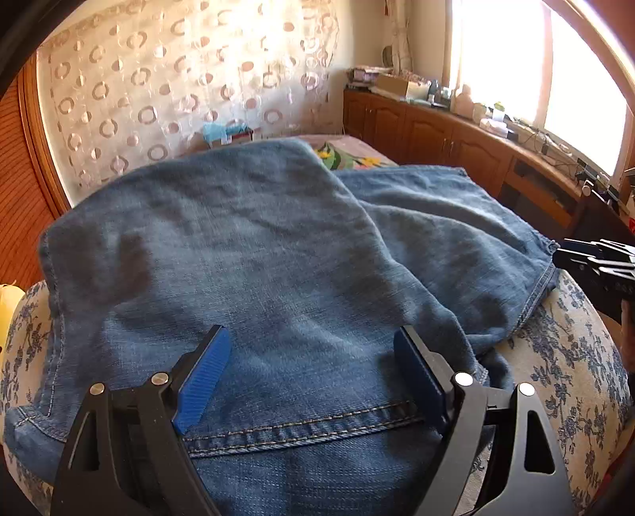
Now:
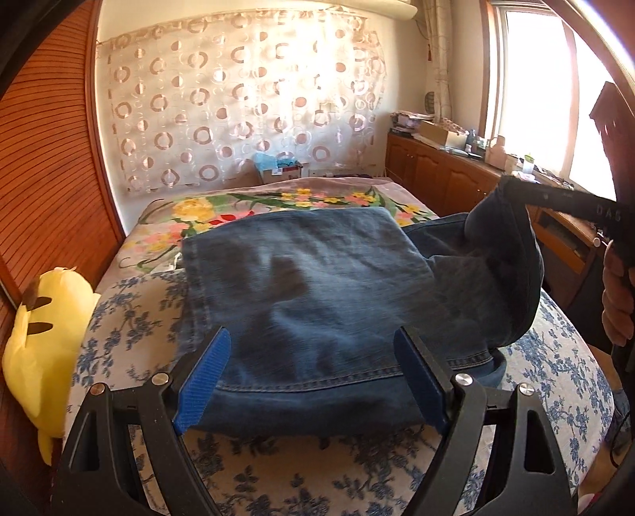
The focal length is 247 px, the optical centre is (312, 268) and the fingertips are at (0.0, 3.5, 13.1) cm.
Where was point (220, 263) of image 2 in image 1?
[69, 255]
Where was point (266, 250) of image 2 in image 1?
[113, 226]
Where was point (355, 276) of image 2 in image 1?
[239, 245]
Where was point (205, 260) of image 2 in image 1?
[57, 253]
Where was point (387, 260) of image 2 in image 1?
[298, 212]
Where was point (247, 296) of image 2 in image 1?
[94, 296]
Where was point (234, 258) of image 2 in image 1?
[80, 246]
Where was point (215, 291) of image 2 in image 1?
[67, 293]
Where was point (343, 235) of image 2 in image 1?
[225, 184]
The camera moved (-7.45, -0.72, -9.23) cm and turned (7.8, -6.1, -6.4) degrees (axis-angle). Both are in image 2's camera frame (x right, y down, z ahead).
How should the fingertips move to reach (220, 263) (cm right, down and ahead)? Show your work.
Match in image 1: (69, 255)
Lens distortion: too large to triangulate
Depth ≈ 22.0 cm
Right of the camera ≈ -8.6 cm
Down from the camera ≈ -0.5 cm
Offset = (right, down, depth) − fingertips = (-8.6, -0.5, 22.0) − (0.0, 3.5, 13.1) = (-8.6, -4.0, 8.9) cm
Between the fingers? no
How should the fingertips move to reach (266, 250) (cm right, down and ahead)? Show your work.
Match in image 1: (113, 226)
Lens distortion: too large to triangulate
Depth ≈ 23.6 cm
Right of the camera = (x − centre x) × depth / focal length = (266 − 312) × 23.6 / 247 = -4.4 cm
Down from the camera = (y − centre y) × depth / focal length = (250 − 268) × 23.6 / 247 = -1.7 cm
Offset = (right, down, depth) − fingertips = (-4.4, -1.7, 23.6) − (0.0, 3.5, 13.1) = (-4.4, -5.2, 10.5) cm
Between the fingers? no
